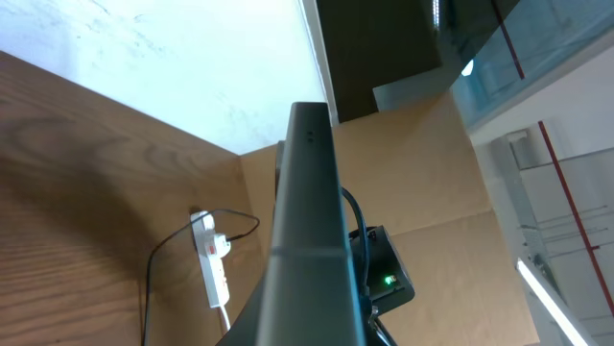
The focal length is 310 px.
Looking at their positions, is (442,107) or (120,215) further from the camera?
(442,107)

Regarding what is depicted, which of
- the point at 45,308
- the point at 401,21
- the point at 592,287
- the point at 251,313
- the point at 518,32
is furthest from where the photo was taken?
the point at 592,287

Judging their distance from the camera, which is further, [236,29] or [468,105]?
[468,105]

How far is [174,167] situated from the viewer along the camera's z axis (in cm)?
67.9

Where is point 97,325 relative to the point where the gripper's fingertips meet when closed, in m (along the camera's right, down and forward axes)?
(-0.268, 0.159, 0.296)

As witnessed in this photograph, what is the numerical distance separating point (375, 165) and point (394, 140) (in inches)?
4.16

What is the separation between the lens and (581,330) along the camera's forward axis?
250.3 centimetres

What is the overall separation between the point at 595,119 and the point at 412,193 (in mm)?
2902

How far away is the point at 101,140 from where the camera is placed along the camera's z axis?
1.600 feet

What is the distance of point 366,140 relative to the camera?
3.489ft

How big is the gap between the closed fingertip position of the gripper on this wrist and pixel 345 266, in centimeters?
3.1

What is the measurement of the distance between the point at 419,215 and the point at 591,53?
5.408ft

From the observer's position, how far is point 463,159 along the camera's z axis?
100.3 centimetres

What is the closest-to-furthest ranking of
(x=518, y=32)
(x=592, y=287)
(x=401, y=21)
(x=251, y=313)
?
(x=251, y=313) < (x=401, y=21) < (x=518, y=32) < (x=592, y=287)

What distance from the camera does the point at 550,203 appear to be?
287.0cm

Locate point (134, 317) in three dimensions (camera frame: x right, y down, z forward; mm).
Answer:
(-257, 211, 453)

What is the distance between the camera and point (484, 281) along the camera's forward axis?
96.5 cm

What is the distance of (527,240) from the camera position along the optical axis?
317.1 centimetres

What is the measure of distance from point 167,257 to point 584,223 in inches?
135.47

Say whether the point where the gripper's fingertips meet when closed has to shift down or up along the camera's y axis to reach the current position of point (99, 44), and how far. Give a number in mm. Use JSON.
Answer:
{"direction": "up", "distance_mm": 203}

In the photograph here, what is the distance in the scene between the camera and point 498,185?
3.422 m

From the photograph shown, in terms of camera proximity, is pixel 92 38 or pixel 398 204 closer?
pixel 92 38

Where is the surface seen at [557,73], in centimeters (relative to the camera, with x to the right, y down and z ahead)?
(163.6, -65.7, 203.1)

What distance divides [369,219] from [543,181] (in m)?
2.749

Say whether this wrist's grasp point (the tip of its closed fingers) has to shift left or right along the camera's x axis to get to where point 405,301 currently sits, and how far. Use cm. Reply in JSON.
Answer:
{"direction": "right", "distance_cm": 8.5}

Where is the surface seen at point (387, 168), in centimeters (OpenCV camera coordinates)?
(25.9, -1.6, 104.2)

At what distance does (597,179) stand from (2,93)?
3.741 meters
